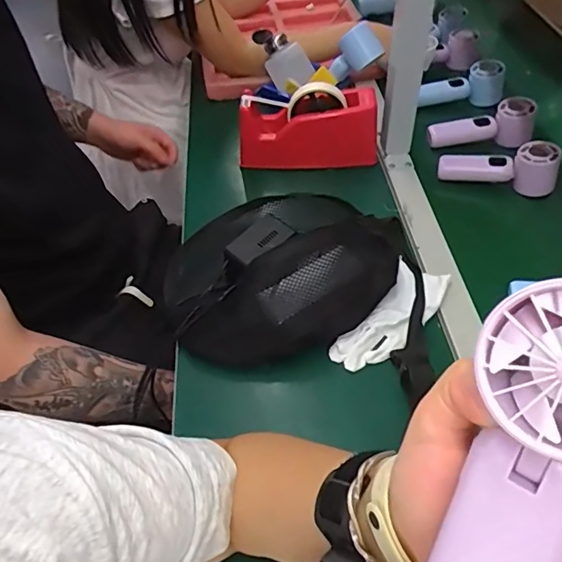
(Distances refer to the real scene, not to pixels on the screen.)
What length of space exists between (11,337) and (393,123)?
554mm

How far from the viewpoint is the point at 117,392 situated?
22.04 inches

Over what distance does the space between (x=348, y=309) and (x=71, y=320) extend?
36.6 cm

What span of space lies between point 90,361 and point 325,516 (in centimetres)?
36.0

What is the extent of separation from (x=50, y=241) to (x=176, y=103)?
431 millimetres

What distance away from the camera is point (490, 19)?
115.4 centimetres

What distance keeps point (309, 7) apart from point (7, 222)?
31.57 inches

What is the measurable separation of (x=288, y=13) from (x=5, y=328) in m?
0.852

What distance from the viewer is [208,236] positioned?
2.098 ft

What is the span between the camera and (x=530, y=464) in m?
0.168

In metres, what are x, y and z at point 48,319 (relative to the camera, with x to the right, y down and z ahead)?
(-0.287, 0.048, 0.617)

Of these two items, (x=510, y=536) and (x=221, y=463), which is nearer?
(x=510, y=536)

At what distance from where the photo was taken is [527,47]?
3.514 ft

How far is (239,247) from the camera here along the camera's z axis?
0.548 meters

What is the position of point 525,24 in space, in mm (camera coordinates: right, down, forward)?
(528, -555, 1080)

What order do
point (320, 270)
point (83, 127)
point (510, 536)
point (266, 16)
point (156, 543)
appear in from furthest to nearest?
point (266, 16) > point (83, 127) > point (320, 270) > point (156, 543) > point (510, 536)

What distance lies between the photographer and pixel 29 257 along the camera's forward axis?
58.2 centimetres

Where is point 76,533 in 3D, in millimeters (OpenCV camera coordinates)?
(-101, 125, 247)

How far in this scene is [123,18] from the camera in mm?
754

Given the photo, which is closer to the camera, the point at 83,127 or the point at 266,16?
the point at 83,127

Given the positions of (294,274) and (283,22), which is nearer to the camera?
(294,274)

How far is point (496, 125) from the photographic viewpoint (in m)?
0.744

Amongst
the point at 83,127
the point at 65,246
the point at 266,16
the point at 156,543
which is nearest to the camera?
the point at 156,543
